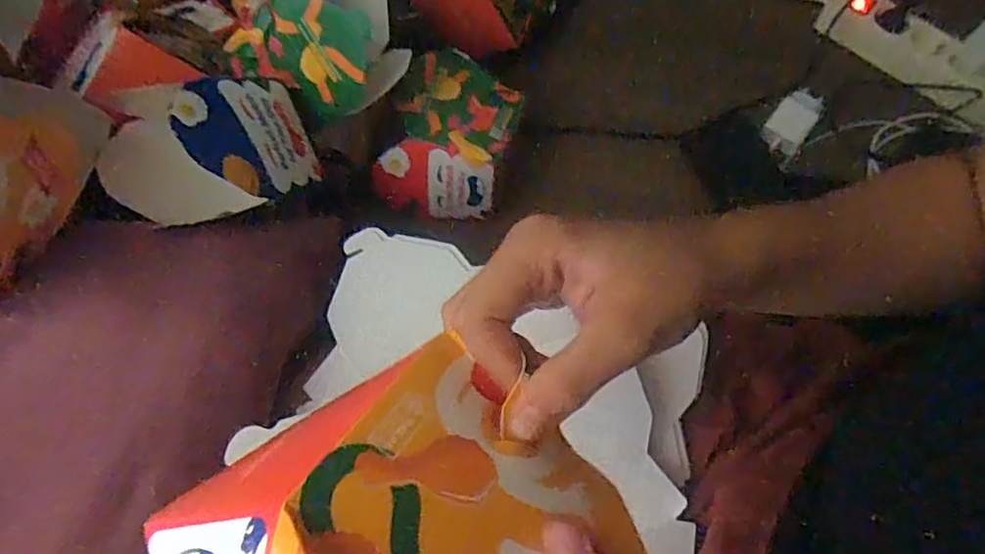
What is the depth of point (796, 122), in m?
0.685
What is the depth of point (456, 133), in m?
0.566
